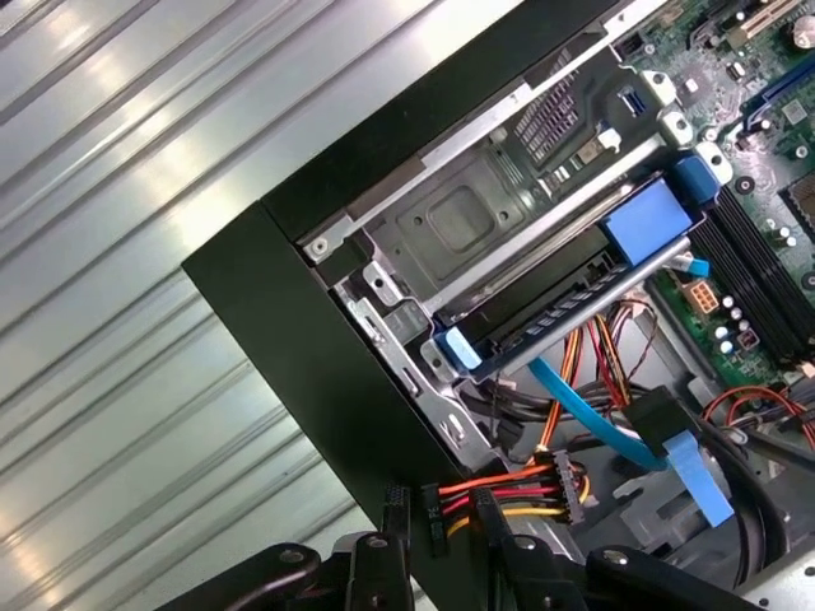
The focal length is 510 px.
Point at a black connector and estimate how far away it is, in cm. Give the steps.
Position in the image: (657, 416)
Edge pixels: (639, 434), (683, 407)
Size in the image = √((683 - 639)² + (434 - 407)²) = 52 px
Actual size ≈ 1.4 cm
Distance from the camera = focal length × actual size / size in the image = 510 × 1.4 / 52 = 13.7 cm
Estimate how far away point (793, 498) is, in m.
0.251
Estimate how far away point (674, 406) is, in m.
0.137
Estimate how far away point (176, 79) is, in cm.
33.8
